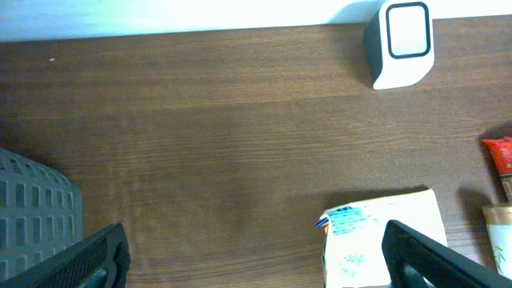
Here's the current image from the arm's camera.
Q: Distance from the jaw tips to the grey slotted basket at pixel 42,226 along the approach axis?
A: Approximately 6.1 in
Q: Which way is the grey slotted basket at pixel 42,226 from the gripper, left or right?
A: Left
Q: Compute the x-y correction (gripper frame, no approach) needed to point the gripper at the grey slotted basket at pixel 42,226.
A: 9.9 in to the left; 5.7 in down
